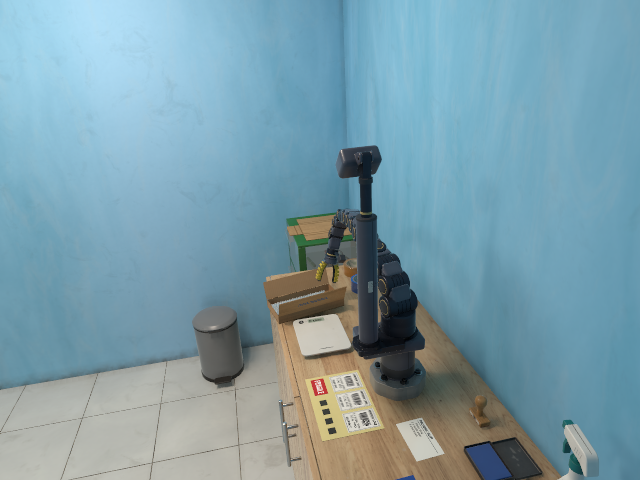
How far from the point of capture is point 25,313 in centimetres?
257.8

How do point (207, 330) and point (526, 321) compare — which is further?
point (207, 330)

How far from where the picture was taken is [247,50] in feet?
7.596

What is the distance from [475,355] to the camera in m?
1.431

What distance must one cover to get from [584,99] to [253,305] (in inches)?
89.72

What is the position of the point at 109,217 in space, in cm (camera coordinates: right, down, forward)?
(-111.6, -11.9, 247.9)

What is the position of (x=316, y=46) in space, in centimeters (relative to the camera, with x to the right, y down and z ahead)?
(-1.8, -98.3, 237.5)

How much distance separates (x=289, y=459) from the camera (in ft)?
4.575

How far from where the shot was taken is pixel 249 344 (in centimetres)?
295.4

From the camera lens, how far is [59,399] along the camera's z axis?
261.0cm

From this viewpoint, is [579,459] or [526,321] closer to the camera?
[579,459]

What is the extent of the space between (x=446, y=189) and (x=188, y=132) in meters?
1.472

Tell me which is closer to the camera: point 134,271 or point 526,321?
point 526,321

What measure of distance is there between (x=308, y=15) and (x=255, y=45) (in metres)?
0.301

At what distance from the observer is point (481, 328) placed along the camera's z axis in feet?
4.499

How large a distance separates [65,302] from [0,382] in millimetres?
647

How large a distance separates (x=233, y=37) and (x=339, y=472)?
78.20 inches

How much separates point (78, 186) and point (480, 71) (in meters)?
2.036

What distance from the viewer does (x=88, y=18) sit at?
212.7cm

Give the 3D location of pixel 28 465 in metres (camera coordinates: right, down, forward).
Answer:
(-1.371, 1.060, 2.199)

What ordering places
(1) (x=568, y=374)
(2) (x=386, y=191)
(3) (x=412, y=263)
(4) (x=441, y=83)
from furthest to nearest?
(2) (x=386, y=191)
(3) (x=412, y=263)
(4) (x=441, y=83)
(1) (x=568, y=374)

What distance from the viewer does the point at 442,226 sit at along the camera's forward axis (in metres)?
1.539

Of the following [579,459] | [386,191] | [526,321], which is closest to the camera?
[579,459]
